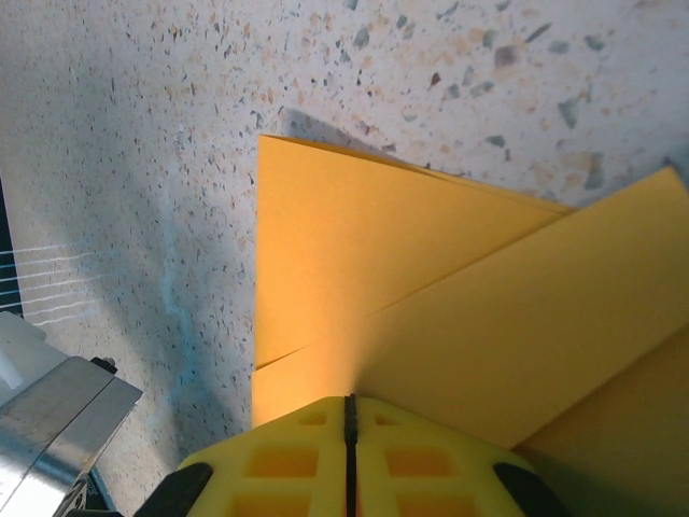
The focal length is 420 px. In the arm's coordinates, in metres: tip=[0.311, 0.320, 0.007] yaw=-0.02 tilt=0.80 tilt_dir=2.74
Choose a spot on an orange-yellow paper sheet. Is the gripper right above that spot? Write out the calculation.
Orange-yellow paper sheet: pixel (348, 361)
Spot straight below the gripper: (362, 413)
Gap right in the image ≈ 0.000 m
Gap up in the image ≈ 0.013 m
Image right, in the arm's axes = (cos(yaw), sin(yaw)) = (cos(-0.02), sin(-0.02)) = (1.000, -0.020)
Image up, in the arm's axes = (-sin(yaw), cos(yaw)) = (0.020, 1.000)
Move = gap right · image right + gap up · image up = 0.000 · (1.000, -0.020) + 0.013 · (0.020, 1.000) = (0.000, 0.013) m
Goal = tip + move = (0.311, 0.320) + (0.000, 0.013) = (0.311, 0.333) m
Distance to move = √(0.000² + 0.013²) = 0.013 m
Lined up (within 0.02 m)? 0.013 < 0.02, so yes
